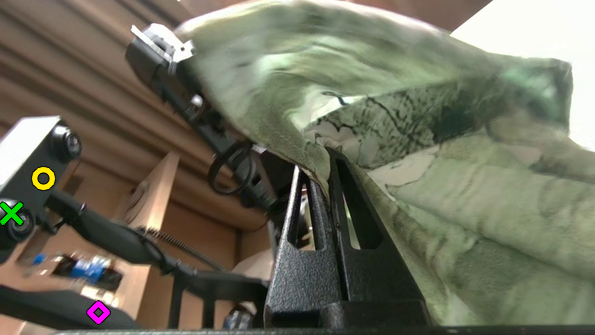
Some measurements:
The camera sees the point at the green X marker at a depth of 5 inches.
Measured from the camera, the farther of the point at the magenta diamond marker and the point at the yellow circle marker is the point at the magenta diamond marker.
